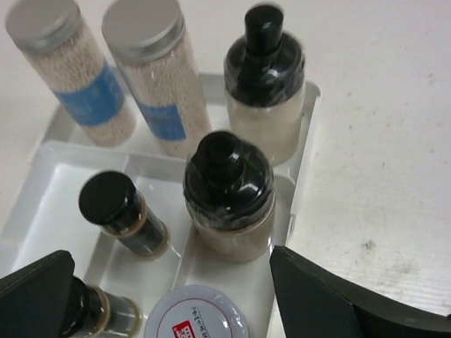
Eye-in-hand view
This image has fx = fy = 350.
**Moving forward 4 in along where it's aimed, does the hand stay short of the silver-lidded jar at pixel (x=144, y=32)? Reply YES or NO.**
YES

**How far away is the black-capped jar at pixel (x=111, y=203) from the hand's fingertips? Reply in plain English.**
I'd put it at 3.9 in.

**How far are the fingers' ends from the blue label at pixel (x=91, y=106)? Reply in plain English.**
The fingertips are 9.0 in from the blue label at pixel (x=91, y=106).

